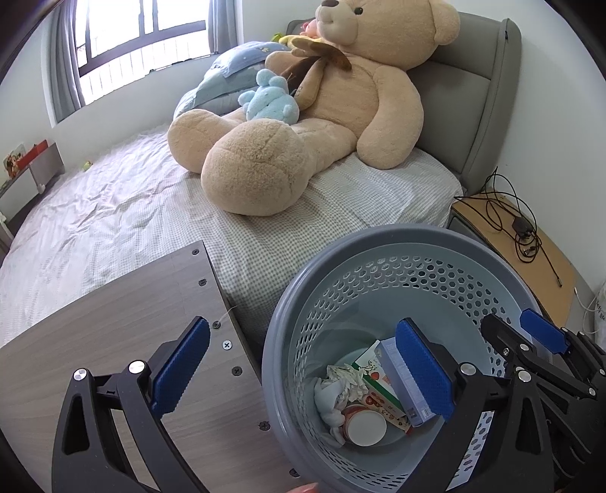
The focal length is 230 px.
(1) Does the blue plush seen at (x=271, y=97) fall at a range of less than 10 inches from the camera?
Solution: No
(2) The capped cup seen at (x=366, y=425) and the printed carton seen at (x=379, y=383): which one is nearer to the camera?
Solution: I'd say the capped cup.
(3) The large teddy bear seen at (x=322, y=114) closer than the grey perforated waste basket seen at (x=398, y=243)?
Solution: No
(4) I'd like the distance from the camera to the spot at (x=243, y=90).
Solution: It's 74 centimeters away.
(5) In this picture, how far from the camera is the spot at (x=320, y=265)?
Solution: About 19 centimeters from the camera.
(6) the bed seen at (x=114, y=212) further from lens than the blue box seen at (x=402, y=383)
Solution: Yes
